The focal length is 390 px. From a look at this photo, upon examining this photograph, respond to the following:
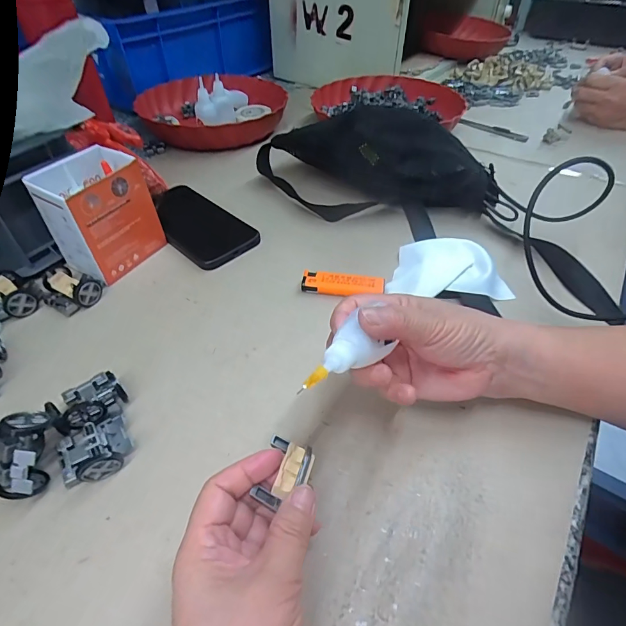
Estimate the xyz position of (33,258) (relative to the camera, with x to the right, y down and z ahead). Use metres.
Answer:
(-0.285, -0.055, 0.401)

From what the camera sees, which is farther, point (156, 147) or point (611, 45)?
point (611, 45)

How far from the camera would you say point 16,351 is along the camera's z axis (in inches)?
13.56

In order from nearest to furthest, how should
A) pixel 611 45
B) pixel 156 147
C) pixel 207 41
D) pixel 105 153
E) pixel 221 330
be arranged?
pixel 221 330
pixel 105 153
pixel 156 147
pixel 207 41
pixel 611 45

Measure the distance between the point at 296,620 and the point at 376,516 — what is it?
0.304 feet

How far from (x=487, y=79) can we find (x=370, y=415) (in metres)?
0.823

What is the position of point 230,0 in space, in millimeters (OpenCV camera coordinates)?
(-162, -610, 768)

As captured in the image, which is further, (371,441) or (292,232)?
(292,232)

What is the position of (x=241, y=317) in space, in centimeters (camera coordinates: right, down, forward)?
(-6.7, 0.5, 37.1)

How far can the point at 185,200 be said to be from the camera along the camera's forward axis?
20.02 inches

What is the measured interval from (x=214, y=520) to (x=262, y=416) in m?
0.106

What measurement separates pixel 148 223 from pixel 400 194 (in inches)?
11.52

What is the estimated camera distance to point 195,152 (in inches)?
24.48

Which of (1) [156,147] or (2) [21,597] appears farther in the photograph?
(1) [156,147]

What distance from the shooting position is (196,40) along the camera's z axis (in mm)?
802

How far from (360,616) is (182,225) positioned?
0.425 meters

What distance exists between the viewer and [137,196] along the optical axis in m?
0.392

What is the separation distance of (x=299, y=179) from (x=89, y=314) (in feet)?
1.038

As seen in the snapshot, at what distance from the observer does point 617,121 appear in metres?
0.659

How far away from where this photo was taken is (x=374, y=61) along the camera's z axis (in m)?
0.803

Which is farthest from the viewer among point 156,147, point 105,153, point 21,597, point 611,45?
point 611,45

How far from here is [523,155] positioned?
608mm

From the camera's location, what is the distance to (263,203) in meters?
0.504
